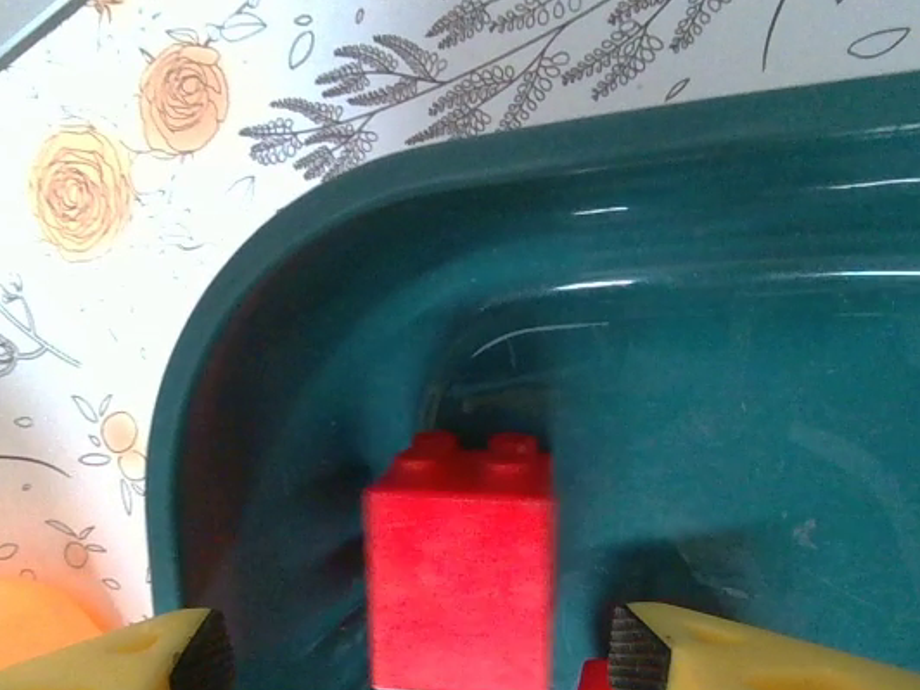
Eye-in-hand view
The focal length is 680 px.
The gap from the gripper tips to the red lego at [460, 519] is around 2.4 cm.
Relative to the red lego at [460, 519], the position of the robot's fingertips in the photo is lower.
